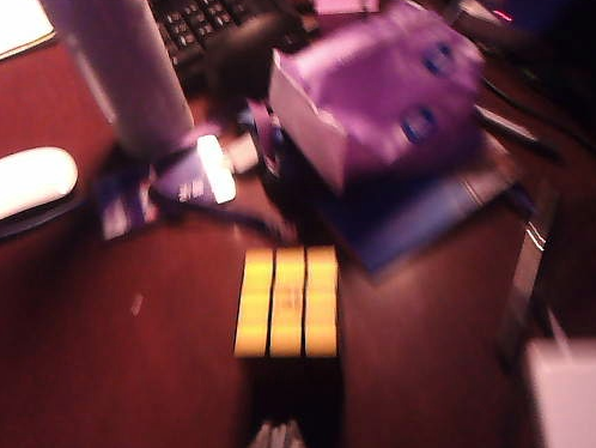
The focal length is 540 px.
In this photo, of pixel (388, 18) and pixel (241, 41), the one closer to the camera is pixel (388, 18).
In this photo, of pixel (530, 332) and pixel (490, 179), the one closer to the camera is pixel (530, 332).
The depth of pixel (153, 343) is 37.3 centimetres.
Pixel (98, 8) is at a depth of 35.3 centimetres.
